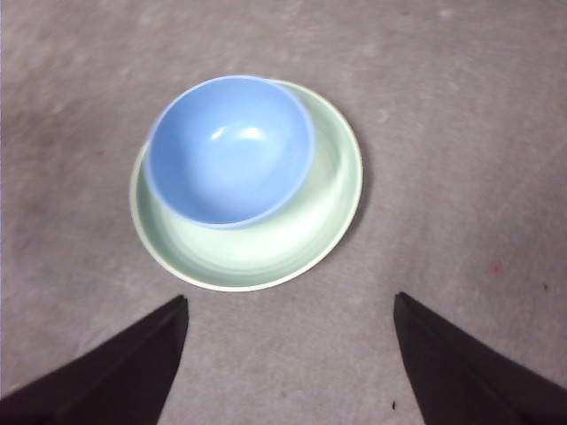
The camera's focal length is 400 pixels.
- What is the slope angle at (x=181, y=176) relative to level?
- about 58°
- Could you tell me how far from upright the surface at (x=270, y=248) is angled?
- about 86°
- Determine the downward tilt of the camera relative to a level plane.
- about 69°
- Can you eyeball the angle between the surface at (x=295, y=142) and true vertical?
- about 23°
